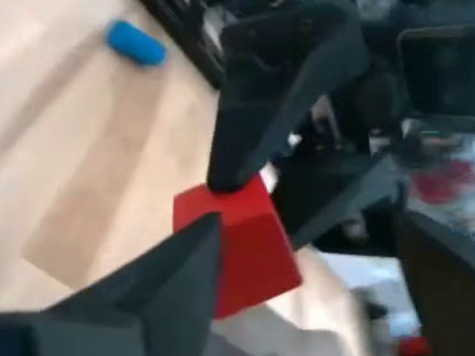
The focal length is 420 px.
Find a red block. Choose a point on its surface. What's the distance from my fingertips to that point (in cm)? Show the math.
Where the fingertips would meet: at (312, 230), depth ≈ 10.9 cm
Red block: at (240, 246), depth ≈ 11.1 cm
Ahead = object depth - fingertip depth = 11.1 - 10.9 = 0.2 cm
Right of the fingertips ≈ -1.9 cm
Down from the fingertips ≈ 0.5 cm
Straight-line distance = √(ahead² + right² + down²) = √(0.2² + (-1.9)² + 0.5²) = 2.0 cm
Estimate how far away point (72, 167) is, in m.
0.319
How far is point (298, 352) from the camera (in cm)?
38.3
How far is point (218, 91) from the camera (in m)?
0.628
